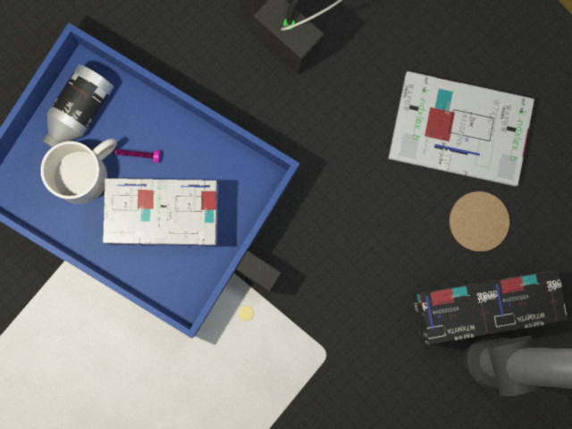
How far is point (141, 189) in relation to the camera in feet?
4.62

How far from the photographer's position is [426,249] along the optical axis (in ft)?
4.88

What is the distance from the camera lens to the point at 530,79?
1.51 m

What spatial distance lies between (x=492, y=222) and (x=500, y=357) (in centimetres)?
26.0

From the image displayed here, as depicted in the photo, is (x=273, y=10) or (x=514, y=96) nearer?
(x=273, y=10)

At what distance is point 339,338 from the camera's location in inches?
57.87

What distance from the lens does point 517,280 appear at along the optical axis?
1.42m

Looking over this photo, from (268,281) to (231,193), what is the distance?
16.2 centimetres

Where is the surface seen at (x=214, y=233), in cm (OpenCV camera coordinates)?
(-10.5, 2.8, 140.7)

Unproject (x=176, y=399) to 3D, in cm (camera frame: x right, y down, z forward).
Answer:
(-16.5, 27.9, 145.3)

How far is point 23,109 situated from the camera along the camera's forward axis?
1.43 m

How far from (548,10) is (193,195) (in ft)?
2.09

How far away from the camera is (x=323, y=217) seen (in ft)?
4.87

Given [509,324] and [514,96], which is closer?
[509,324]

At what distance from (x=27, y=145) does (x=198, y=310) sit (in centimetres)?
36.6

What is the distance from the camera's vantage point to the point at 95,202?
147.2cm
